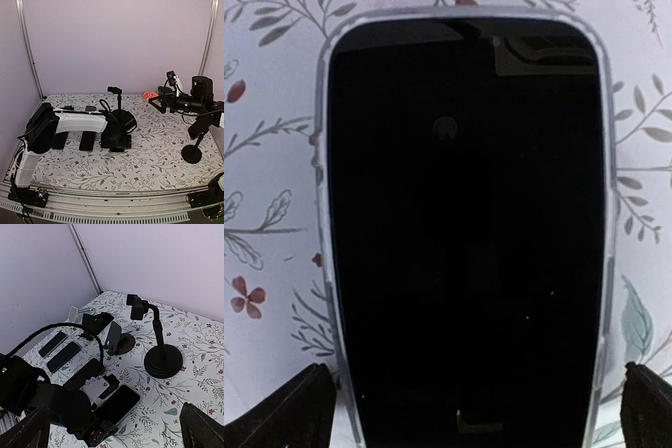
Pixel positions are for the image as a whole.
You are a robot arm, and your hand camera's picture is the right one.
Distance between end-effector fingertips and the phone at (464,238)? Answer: 4.7 cm.
